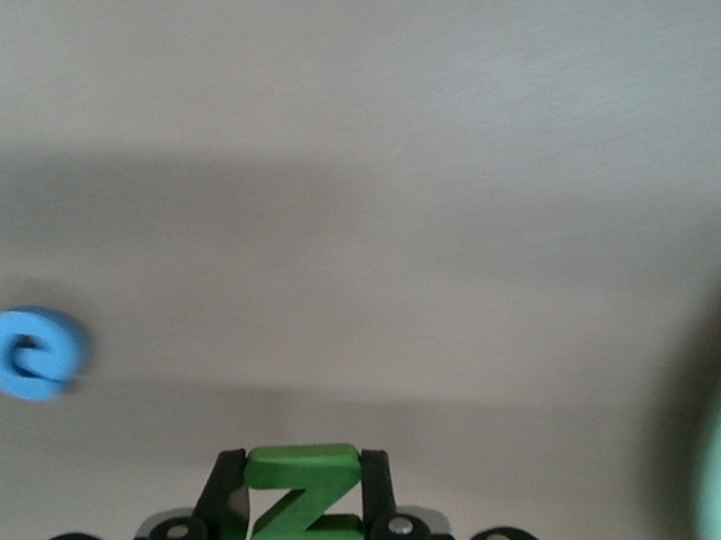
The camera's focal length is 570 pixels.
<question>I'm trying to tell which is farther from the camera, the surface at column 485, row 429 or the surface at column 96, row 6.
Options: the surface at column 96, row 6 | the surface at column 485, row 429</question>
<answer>the surface at column 485, row 429</answer>
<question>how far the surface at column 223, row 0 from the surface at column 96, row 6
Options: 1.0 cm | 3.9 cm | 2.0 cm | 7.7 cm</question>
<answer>3.9 cm</answer>
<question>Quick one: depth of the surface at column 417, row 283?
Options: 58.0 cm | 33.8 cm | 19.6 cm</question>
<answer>19.6 cm</answer>
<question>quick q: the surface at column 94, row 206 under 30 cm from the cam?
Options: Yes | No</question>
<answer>Yes</answer>
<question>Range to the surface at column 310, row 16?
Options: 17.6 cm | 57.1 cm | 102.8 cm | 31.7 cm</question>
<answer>17.6 cm</answer>
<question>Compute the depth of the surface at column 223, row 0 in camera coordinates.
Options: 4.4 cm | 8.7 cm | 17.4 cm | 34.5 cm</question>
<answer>17.4 cm</answer>
